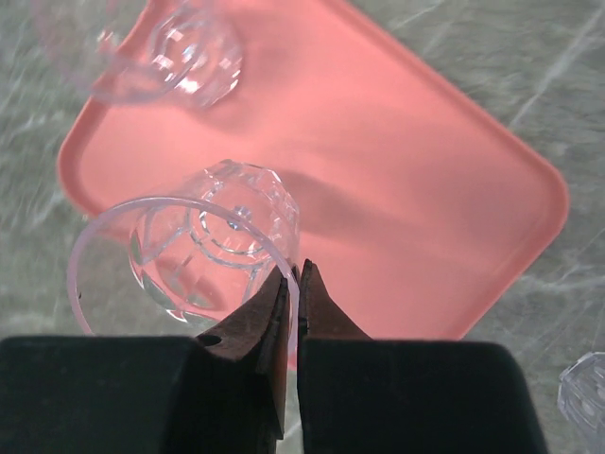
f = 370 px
Question: Guess how far pixel <295, 274> is from the lens.
Answer: 13 centimetres

Question: What's the range from the camera to pixel <354, 228>?
Answer: 26 centimetres

Question: Distance from camera to pixel <60, 93>: does it exceed 12 centimetres? Yes or no?
Answer: Yes

Question: What depth would a depth sensor at the camera report for pixel <276, 50>?
Answer: 25 centimetres

Question: Find the distance between pixel <360, 273> and the camera.
Answer: 27 centimetres

Question: Give the depth of pixel <322, 239> relative to the camera.
Answer: 27 centimetres

Question: Work out how far pixel <156, 158> is from the camera's viewpoint.
Answer: 27 centimetres

